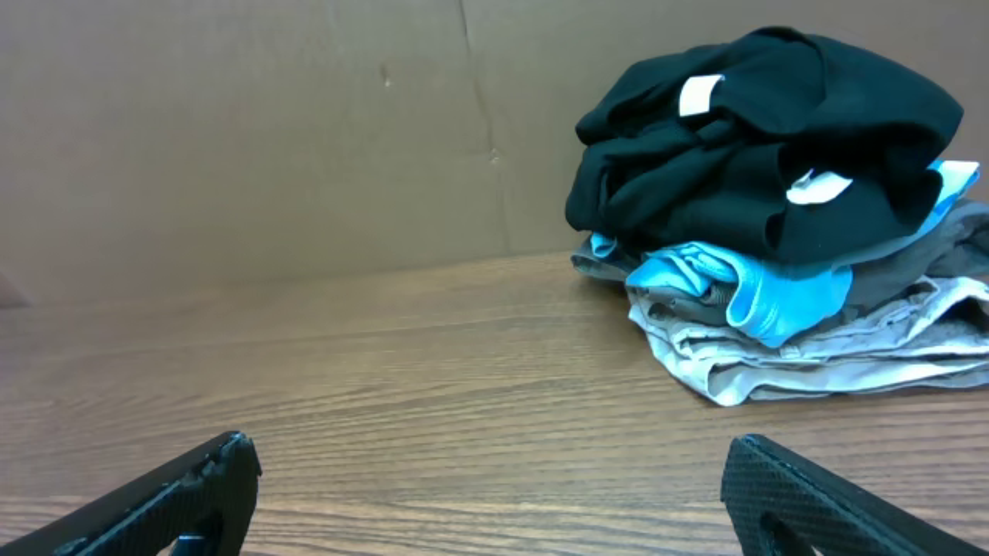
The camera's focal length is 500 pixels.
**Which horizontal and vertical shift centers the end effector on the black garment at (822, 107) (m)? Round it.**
right 0.21, up 0.04

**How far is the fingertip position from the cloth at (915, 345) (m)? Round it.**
0.36

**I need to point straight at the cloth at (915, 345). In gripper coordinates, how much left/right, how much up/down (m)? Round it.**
right 0.27, down 0.10

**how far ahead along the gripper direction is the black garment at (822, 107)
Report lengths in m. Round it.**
0.26

